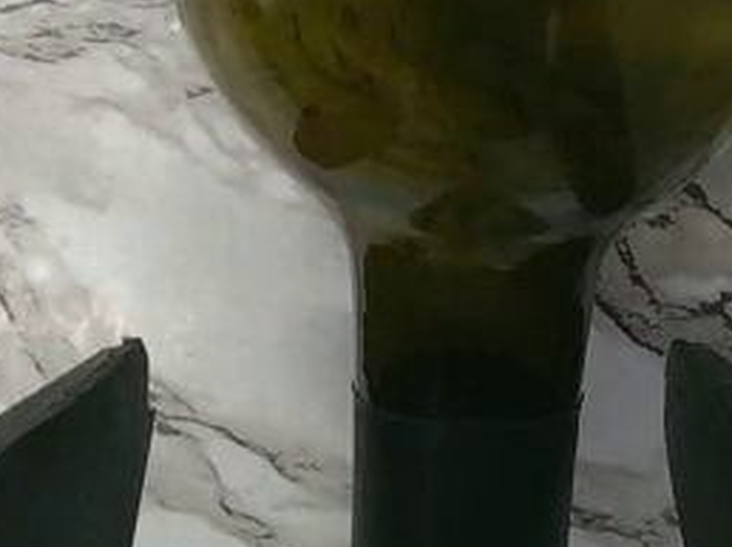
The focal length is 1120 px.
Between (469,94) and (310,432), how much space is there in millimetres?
103

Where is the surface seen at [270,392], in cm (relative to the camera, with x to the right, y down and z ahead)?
(-1.6, 2.0, 19.4)

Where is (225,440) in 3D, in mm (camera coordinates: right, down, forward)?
(-24, 29, 197)

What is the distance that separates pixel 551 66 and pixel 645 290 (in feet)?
0.282

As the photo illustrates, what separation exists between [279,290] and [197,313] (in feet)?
0.050

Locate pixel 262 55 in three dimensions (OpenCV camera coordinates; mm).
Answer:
(-10, -22, 110)

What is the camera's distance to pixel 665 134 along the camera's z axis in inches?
4.32

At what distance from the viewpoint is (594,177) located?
111mm

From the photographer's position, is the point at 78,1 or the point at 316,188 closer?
the point at 316,188

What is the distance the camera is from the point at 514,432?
0.427 feet

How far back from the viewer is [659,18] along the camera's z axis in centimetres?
10.0

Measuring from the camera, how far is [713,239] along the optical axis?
0.575 ft

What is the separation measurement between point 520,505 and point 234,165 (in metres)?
0.081

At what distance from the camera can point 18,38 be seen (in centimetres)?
18.7

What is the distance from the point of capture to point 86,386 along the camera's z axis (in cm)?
13.2

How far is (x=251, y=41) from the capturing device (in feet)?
0.361

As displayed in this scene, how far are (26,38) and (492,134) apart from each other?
10.9cm

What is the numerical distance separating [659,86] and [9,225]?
0.417ft

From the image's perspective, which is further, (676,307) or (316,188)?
(676,307)

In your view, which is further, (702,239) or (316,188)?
(702,239)

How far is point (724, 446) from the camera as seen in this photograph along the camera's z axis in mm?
116
